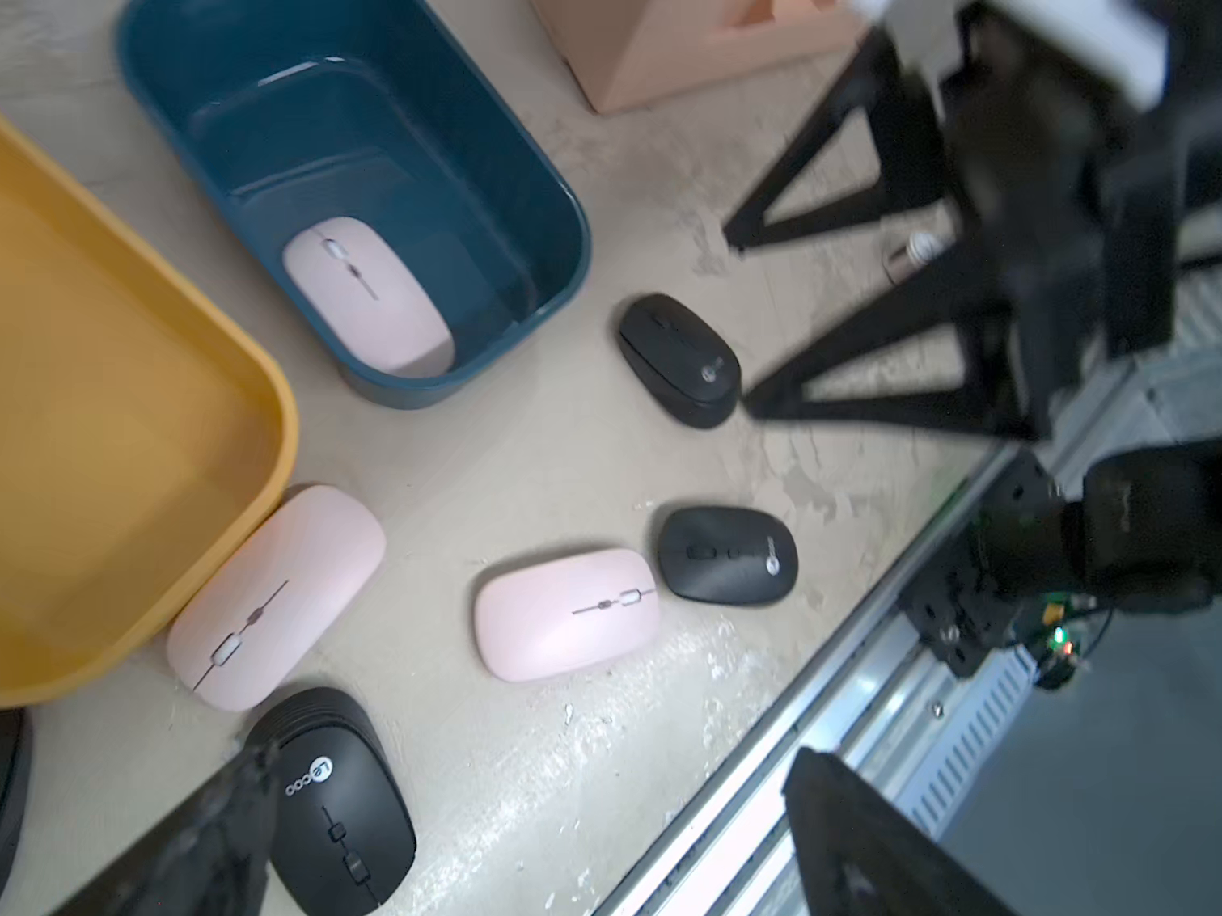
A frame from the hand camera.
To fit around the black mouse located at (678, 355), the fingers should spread 6 cm.
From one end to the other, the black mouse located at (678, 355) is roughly 9 cm.
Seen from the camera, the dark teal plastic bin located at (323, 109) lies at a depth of 35 cm.
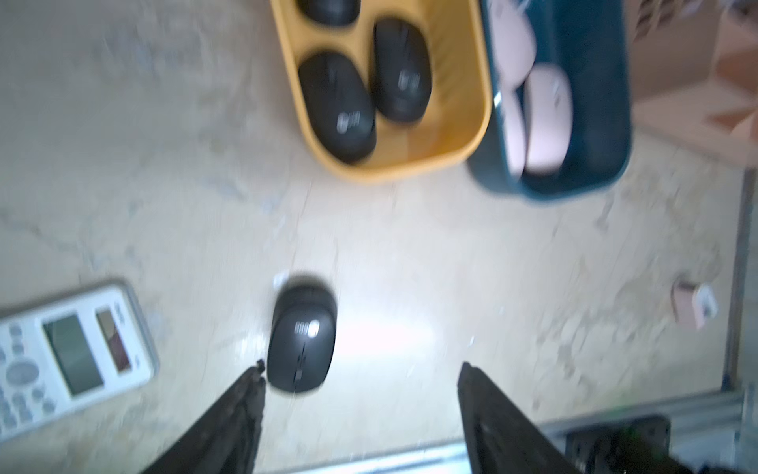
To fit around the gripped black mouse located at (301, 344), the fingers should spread 5 cm.
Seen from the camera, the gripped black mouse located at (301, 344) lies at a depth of 23 cm.
